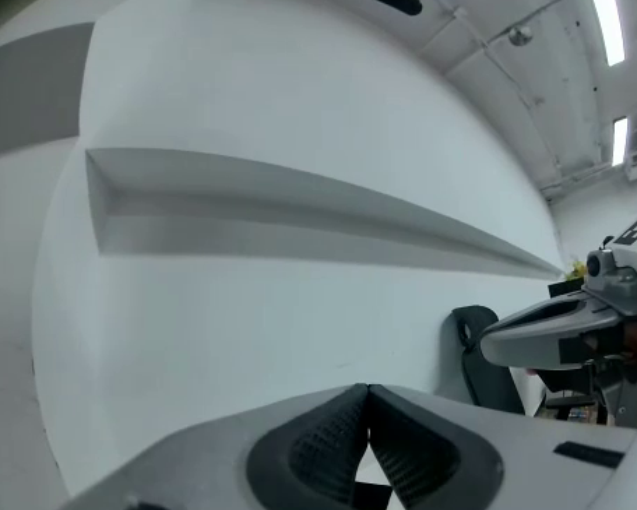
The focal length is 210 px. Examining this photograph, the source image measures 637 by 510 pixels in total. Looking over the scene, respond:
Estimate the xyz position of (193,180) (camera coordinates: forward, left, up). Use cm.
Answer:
(45.5, 28.4, 16.8)

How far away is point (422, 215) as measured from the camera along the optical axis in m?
0.675

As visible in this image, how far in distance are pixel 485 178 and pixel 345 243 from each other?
1.098 meters

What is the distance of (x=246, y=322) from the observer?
0.474 m

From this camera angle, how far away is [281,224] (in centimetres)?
58.1

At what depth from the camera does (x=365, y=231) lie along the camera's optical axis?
2.288ft

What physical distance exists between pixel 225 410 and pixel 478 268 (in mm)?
1330

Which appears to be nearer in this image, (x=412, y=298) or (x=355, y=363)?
(x=355, y=363)

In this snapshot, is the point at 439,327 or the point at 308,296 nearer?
the point at 308,296

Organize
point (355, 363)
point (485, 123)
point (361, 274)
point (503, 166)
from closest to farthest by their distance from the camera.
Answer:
point (355, 363) → point (361, 274) → point (503, 166) → point (485, 123)

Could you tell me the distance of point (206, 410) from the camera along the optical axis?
373mm

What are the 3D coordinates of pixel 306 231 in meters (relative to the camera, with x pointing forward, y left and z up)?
(0.606, 0.034, 0.067)

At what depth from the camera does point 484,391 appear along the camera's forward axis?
0.518 meters

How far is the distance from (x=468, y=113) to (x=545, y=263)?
78.15 inches

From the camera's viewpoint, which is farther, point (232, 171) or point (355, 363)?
point (355, 363)

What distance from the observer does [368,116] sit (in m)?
0.625

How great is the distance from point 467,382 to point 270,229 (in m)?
0.800

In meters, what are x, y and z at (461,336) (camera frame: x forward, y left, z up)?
(0.699, -0.589, -0.335)

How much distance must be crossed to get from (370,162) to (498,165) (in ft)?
5.205

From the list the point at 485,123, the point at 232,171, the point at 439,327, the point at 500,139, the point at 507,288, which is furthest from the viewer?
the point at 500,139

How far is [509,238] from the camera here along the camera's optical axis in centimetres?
97.3

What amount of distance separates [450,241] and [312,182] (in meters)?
0.807

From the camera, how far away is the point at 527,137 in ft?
5.619
